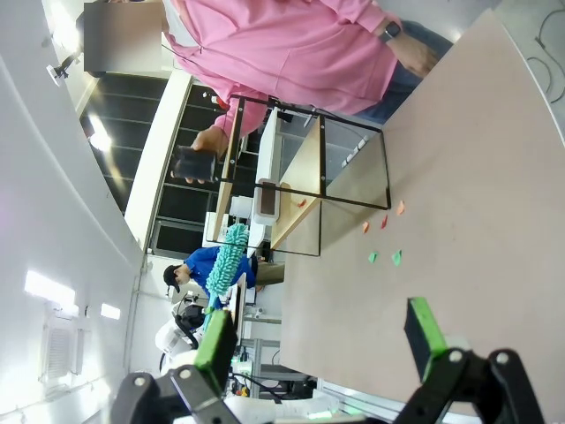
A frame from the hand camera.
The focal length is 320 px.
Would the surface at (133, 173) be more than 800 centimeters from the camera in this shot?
No.

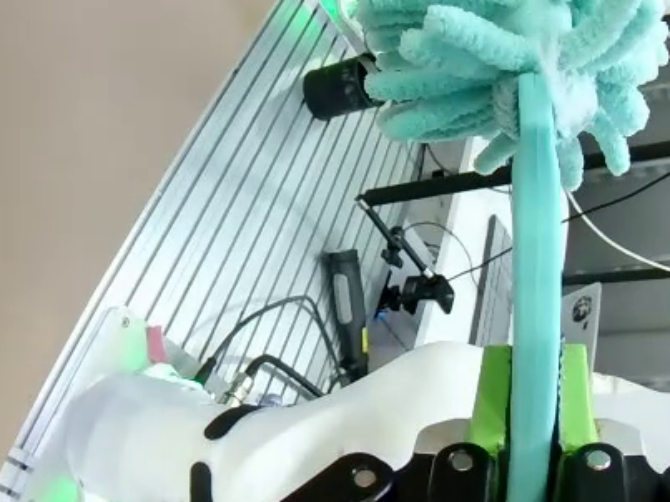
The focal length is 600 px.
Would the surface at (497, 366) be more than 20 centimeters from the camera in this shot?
No.

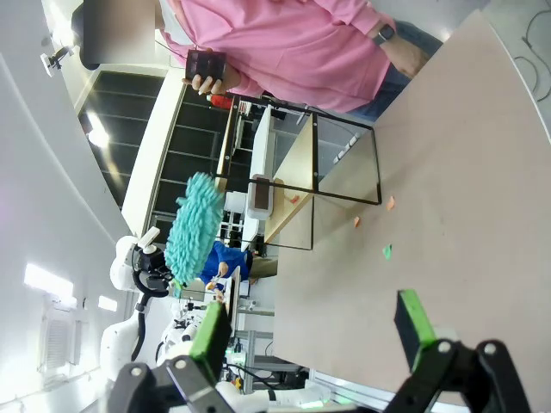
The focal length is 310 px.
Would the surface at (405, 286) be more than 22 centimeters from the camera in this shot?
Yes.

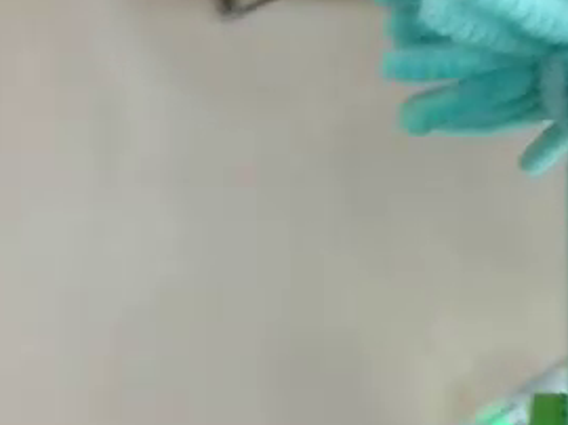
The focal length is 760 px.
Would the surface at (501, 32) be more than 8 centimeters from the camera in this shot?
Yes.

